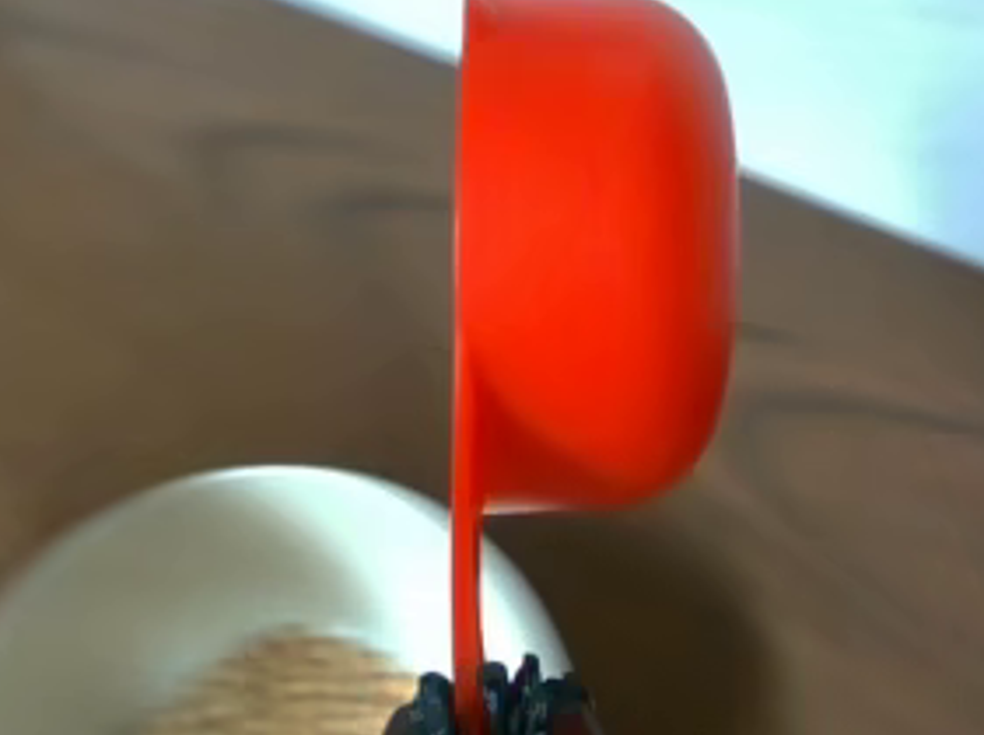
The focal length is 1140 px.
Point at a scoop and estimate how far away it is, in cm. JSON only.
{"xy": [597, 124], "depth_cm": 10.7}
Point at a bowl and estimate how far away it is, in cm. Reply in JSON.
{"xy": [246, 551], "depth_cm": 33.2}
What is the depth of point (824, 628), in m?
0.367
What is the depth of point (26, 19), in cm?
64.0
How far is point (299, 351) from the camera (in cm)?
47.1
